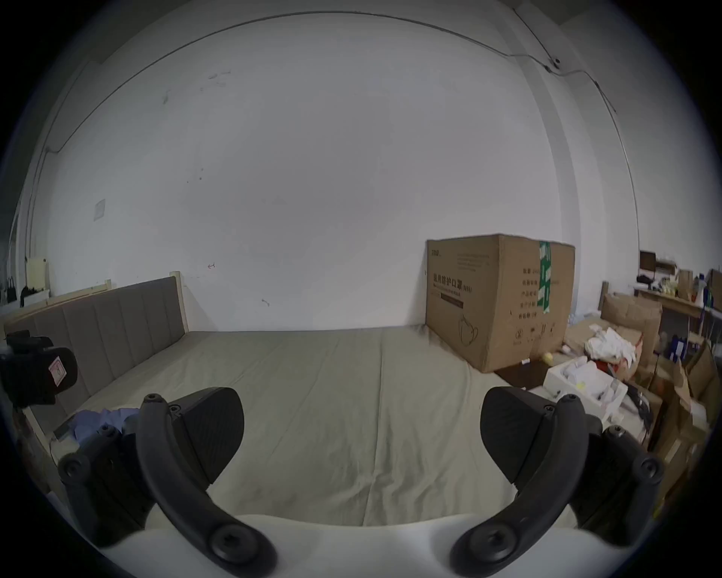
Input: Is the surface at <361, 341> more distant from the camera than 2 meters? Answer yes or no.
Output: no
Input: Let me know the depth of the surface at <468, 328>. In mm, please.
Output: Approximately 776 millimeters.
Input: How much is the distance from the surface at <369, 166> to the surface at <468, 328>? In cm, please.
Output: About 94.0 centimeters.
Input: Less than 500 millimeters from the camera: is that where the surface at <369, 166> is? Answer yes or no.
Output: no
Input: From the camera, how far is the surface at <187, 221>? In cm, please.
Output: The depth is 96.4 centimeters.
